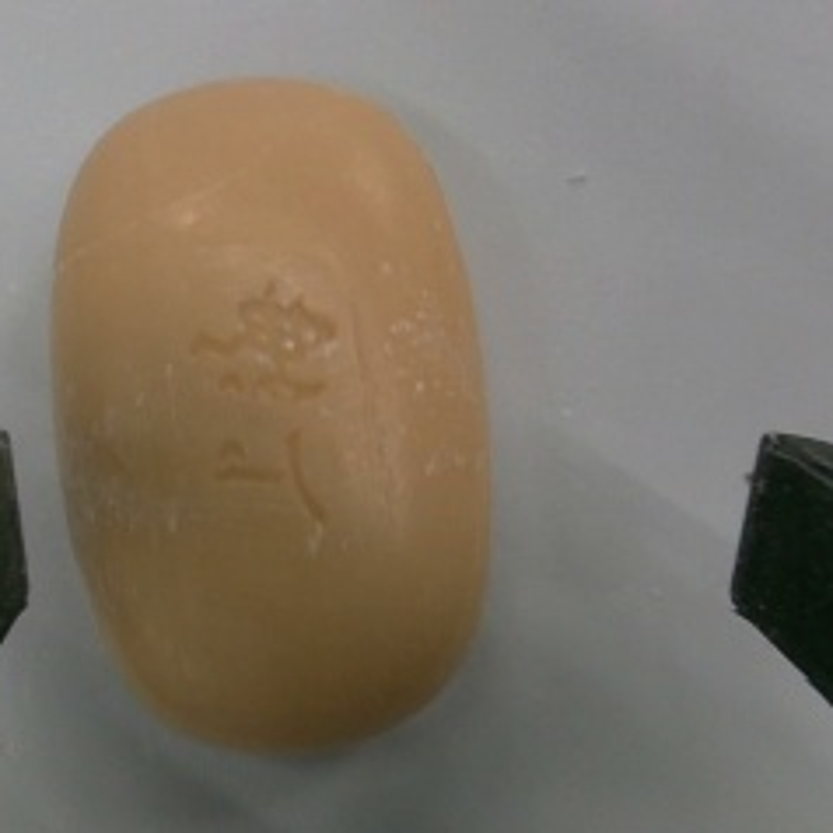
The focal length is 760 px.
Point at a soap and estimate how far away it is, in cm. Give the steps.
Pixel: (271, 365)
Edges: (245, 83), (296, 746)
Apparent size = √((296 − 245)² + (746 − 83)²) = 665 px
Physical size ≈ 8.7 cm
Depth = focal length × physical size ÷ apparent size = 760 × 8.7 ÷ 665 = 9.9 cm
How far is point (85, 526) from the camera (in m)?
0.10
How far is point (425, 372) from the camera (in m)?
0.09
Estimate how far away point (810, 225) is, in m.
0.12
